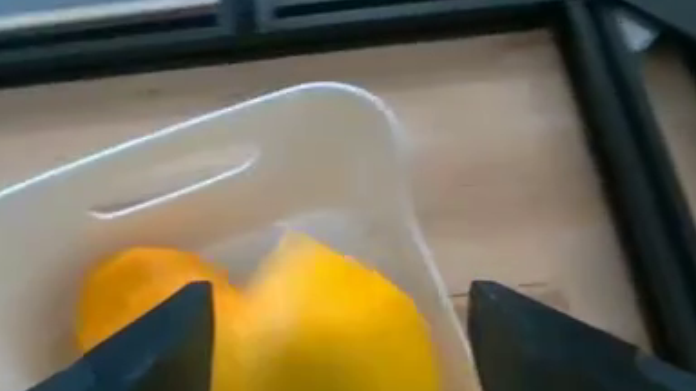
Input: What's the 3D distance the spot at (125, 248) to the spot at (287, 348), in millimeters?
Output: 83
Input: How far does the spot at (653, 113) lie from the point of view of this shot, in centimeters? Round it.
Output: 26
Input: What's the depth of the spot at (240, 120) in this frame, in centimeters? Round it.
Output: 18
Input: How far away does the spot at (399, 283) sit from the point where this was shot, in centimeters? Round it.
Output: 19
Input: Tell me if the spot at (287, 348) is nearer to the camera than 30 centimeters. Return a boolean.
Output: true
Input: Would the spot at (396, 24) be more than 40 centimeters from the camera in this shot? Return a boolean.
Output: false
